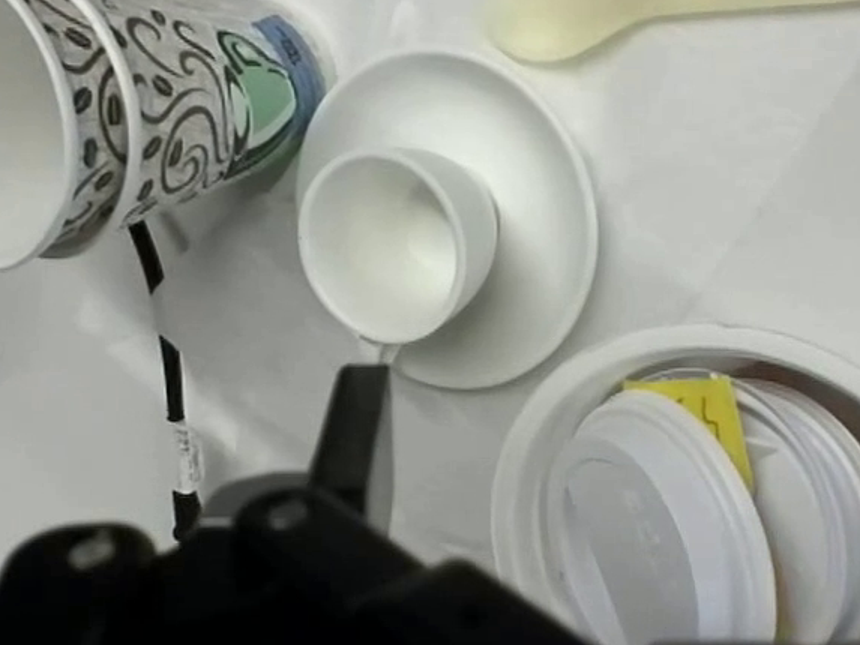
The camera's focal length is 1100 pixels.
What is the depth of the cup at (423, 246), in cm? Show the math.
True size ≈ 6.1 cm
Endpoints: (299, 246), (494, 246)
Apparent size = 494 − 299 = 195 px
Depth = focal length × true size / apparent size = 1100 × 6.1 / 195 = 34.4 cm
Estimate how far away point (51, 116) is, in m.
0.274
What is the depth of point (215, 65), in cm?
31.1
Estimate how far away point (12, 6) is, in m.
0.255
